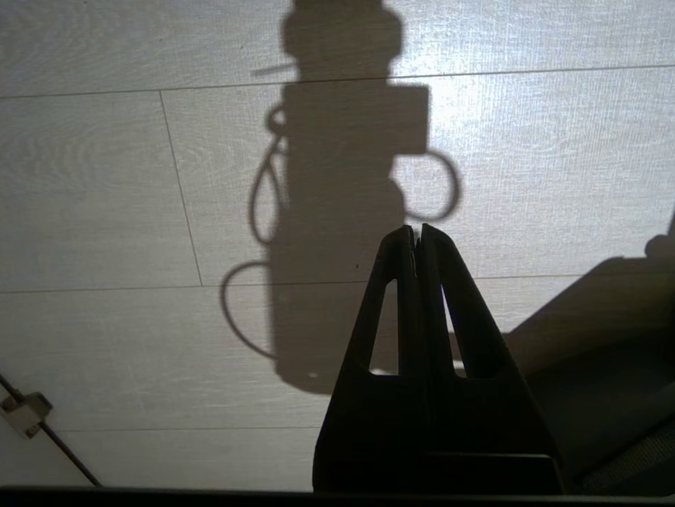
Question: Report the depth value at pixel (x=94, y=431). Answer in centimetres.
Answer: 59.8 centimetres

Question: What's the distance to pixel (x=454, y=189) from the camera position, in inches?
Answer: 16.8 inches

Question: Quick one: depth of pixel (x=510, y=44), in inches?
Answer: 14.8 inches

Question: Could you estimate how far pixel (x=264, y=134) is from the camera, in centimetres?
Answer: 42.6 centimetres

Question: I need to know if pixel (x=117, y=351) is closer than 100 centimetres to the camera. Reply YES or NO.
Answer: YES

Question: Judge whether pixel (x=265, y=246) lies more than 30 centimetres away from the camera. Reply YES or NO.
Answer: YES

